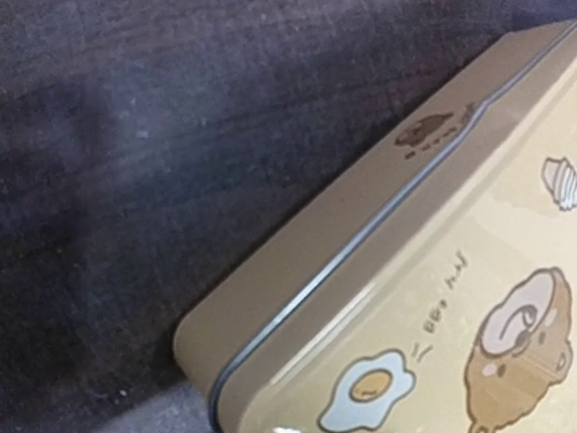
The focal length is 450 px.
farther from viewpoint the surface at <420, 319> vs the surface at <349, 61>: surface at <349, 61>
the surface at <526, 418> camera range (millimeters): 111
measured depth of the surface at <39, 218> (millimeters): 99
the tin at <453, 273> depth value (millimeters): 90
the surface at <569, 309> depth value (millimeters): 116
